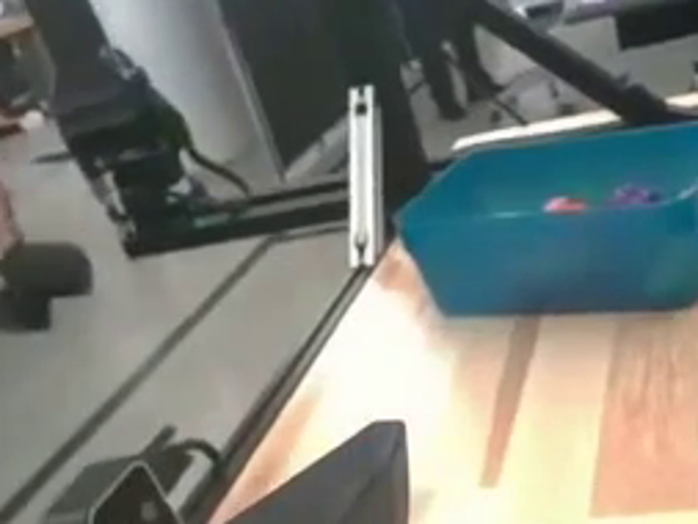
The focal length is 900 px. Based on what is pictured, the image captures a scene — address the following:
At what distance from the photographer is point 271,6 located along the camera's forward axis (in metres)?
3.642

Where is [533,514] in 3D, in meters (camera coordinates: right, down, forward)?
(0.076, 0.104, 0.359)

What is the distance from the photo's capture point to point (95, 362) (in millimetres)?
2974

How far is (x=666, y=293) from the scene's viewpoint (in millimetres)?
466

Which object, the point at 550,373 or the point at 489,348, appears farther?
the point at 489,348

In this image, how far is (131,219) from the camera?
0.861 metres

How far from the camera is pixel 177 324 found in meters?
3.056

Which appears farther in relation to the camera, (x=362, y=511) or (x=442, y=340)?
(x=442, y=340)

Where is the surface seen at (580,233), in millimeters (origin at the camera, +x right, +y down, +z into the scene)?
(125, -16, 472)

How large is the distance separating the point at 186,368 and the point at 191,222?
6.292 ft

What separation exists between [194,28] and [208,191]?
3.259 meters

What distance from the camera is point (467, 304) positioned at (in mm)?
537

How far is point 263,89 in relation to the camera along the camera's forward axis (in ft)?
12.517

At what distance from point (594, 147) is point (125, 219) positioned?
0.466 meters

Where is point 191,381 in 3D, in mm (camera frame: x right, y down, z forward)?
(-426, 338, 2612)

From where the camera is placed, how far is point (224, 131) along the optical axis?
412.1cm

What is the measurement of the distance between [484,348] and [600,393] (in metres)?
0.093

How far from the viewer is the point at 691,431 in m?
0.369

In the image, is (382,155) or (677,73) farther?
(677,73)

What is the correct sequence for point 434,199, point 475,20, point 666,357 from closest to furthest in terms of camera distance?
point 666,357 → point 434,199 → point 475,20

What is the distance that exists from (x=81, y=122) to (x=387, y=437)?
0.759 metres

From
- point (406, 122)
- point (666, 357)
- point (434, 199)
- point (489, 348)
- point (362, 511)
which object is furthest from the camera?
point (406, 122)

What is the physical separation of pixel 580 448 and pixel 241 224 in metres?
0.497
